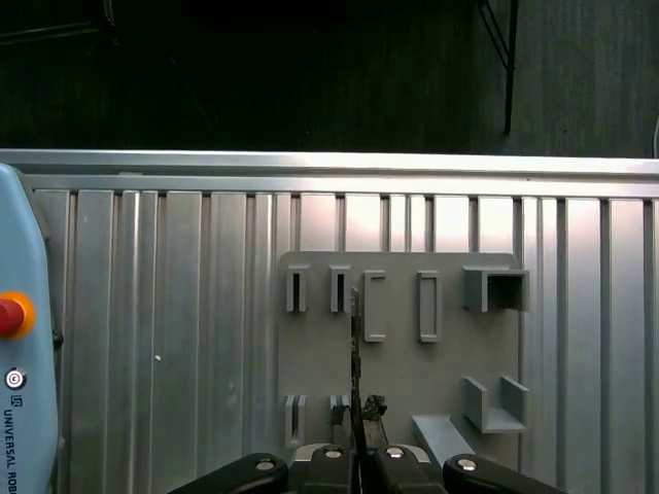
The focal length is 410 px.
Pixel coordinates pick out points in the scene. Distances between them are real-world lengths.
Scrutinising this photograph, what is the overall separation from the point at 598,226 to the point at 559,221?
0.035 m

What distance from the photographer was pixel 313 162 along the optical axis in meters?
0.359

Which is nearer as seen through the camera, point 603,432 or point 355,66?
point 603,432

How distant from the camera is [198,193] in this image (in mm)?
360

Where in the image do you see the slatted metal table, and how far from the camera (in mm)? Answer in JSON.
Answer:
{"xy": [185, 340], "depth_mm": 356}

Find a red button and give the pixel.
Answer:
[10,316]

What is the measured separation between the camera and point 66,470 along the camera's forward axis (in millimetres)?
357

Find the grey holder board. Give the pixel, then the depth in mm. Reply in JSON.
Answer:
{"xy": [396, 387], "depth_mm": 350}

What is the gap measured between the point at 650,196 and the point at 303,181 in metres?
0.312

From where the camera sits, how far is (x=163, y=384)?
0.355 m

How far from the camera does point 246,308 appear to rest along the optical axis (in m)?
0.357

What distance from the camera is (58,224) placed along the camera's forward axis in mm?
355

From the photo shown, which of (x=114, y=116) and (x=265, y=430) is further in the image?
(x=114, y=116)

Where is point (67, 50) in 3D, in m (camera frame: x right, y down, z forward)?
(-0.760, -0.588, 1.177)

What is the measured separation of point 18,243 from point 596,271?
0.486 meters

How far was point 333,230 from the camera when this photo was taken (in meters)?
0.359

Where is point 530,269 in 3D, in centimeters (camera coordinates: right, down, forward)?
(18.0, 1.5, 36.0)

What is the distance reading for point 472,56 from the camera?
46.98 inches

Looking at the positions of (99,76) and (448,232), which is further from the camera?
(99,76)

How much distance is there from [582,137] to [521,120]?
0.625 ft
